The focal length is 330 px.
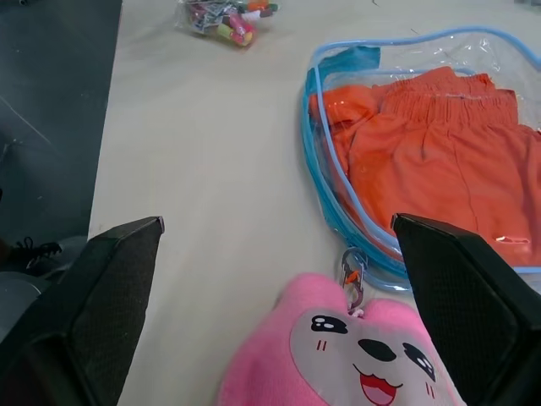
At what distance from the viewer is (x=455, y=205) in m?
0.21

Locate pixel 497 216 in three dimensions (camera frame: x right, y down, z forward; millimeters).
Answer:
(146, 9, 208)

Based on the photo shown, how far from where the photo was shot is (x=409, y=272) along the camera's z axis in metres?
0.09

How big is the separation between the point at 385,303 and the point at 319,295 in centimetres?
3.6

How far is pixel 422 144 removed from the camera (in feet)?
0.80

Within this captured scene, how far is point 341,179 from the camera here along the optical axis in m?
0.22

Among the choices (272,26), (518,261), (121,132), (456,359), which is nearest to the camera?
(456,359)

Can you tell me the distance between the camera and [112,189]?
0.26 metres

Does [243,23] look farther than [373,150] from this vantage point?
Yes

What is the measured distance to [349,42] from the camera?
0.31 m

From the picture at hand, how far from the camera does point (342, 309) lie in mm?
161

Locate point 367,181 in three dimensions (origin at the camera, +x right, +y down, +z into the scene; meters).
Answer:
(0.067, -0.014, 0.220)

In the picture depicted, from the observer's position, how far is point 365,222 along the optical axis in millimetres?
192

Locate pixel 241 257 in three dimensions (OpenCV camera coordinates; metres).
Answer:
(-0.016, 0.036, 0.221)

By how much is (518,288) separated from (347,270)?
0.466 ft

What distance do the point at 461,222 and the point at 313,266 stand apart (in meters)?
0.10

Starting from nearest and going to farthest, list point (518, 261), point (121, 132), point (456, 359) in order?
point (456, 359) → point (518, 261) → point (121, 132)

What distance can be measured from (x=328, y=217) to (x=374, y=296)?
5.9 cm

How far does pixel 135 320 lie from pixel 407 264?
0.243 feet

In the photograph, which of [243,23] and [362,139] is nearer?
[362,139]

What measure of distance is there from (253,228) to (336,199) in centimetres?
6.0

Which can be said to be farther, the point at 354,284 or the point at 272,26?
the point at 272,26

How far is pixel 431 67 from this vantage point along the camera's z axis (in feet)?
1.14
